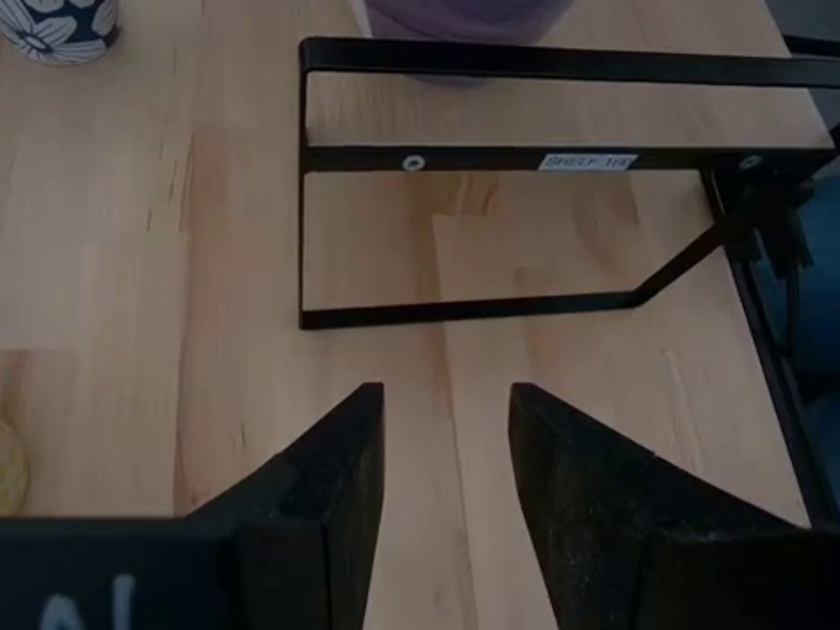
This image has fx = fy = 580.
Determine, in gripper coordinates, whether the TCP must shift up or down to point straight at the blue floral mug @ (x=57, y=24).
up
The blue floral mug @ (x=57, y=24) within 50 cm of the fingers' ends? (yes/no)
yes
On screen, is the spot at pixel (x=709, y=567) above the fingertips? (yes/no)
no
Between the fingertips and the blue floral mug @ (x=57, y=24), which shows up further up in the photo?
the blue floral mug @ (x=57, y=24)
